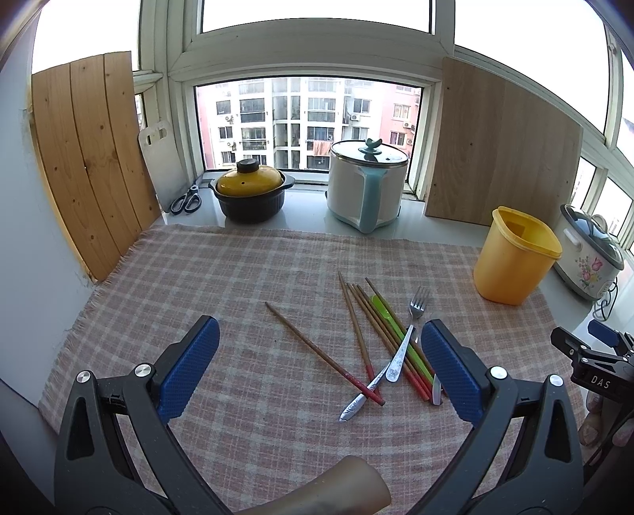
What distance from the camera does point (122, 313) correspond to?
1.003 feet

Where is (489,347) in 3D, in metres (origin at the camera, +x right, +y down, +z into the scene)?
(0.265, 0.150, 0.285)

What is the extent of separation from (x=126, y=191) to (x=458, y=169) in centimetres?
77.7

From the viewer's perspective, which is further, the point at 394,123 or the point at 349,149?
the point at 394,123

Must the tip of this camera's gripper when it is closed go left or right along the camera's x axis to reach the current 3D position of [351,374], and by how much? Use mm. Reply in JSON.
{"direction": "right", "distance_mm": 42}

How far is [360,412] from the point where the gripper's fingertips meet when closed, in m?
0.188

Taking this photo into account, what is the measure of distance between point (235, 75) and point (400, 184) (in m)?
0.496

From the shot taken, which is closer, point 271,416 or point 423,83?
point 271,416

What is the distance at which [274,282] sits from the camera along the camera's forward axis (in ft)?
1.270

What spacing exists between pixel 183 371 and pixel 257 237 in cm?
41.8

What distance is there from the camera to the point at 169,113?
0.508m

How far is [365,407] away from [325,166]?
0.611 metres

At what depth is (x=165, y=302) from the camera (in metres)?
0.337

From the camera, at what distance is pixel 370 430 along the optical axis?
0.213 meters

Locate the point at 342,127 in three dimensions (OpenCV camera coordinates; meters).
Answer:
(0.066, -0.332, 0.601)

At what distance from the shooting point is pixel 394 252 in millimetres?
453

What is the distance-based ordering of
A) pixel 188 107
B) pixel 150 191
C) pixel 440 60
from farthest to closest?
pixel 188 107
pixel 150 191
pixel 440 60

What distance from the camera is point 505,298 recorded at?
0.338m

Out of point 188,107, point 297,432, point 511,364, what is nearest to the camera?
point 297,432

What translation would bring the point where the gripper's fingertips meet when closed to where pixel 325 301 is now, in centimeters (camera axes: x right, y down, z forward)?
(1.2, 4.2, 23.2)

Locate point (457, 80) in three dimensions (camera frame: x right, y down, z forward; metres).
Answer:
(0.320, -0.389, 0.389)

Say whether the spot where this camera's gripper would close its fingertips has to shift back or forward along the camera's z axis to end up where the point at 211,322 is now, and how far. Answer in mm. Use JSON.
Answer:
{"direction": "back", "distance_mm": 34}

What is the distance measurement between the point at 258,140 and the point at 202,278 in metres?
0.446

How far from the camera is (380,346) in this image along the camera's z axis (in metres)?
0.302

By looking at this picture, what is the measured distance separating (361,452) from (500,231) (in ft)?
1.171

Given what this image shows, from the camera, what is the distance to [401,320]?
0.335m

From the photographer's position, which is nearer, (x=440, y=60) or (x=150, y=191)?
(x=440, y=60)
